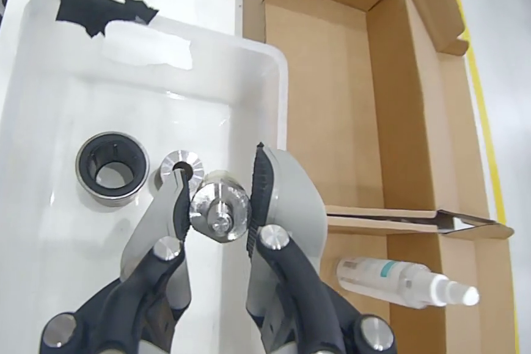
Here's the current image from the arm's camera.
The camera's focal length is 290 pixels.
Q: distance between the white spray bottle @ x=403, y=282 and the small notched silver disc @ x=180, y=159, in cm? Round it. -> Around 23 centimeters.
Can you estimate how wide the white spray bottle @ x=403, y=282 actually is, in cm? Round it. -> Around 4 centimeters.
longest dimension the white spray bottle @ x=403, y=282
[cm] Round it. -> Around 14 centimeters.
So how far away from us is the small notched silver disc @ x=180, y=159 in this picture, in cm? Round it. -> Around 25 centimeters.
